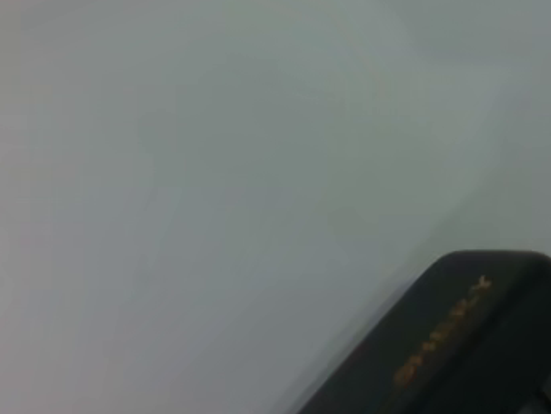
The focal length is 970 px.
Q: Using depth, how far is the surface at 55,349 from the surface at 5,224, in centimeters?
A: 4.4 cm
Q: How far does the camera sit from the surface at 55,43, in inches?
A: 12.9 in
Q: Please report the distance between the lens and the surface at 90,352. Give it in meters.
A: 0.288 m
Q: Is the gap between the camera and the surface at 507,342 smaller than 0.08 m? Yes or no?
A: No
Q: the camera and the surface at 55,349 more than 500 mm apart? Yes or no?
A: No
